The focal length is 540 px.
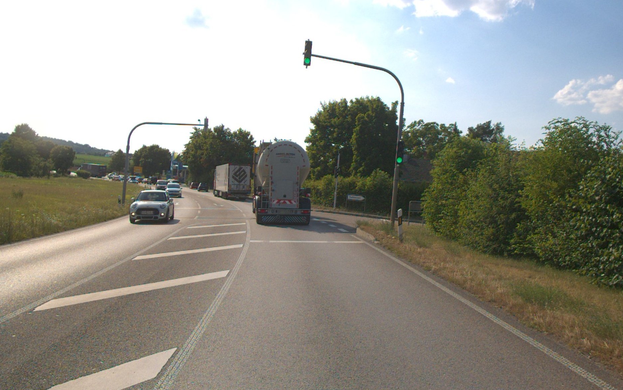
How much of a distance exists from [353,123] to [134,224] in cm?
3275

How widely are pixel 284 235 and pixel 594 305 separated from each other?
41.2 ft

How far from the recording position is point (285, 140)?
82.9ft

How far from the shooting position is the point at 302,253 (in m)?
13.5

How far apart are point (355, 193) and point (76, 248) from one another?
31.5m

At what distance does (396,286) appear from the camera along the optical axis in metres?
8.98

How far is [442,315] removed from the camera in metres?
6.89

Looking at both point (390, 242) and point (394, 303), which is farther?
point (390, 242)

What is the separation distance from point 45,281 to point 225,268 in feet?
10.6

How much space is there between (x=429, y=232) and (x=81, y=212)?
1591cm

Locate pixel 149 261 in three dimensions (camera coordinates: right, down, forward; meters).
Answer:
(-3.46, 1.36, 11.56)

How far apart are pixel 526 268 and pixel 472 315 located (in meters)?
5.26

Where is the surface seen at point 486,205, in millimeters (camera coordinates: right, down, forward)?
(4778, 270, 14712)

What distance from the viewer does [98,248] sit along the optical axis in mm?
14071

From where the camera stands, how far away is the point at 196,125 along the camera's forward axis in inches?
1423

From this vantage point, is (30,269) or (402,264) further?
(402,264)

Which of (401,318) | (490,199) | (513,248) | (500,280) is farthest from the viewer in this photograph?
(490,199)

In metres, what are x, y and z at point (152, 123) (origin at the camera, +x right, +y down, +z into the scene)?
(-10.55, -4.50, 35.70)

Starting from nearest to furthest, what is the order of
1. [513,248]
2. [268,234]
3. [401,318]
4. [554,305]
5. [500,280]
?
[401,318]
[554,305]
[500,280]
[513,248]
[268,234]

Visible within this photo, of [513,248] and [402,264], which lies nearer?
[402,264]

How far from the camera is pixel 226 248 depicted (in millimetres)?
14437

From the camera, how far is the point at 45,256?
40.1 ft

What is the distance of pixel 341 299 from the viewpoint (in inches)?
306
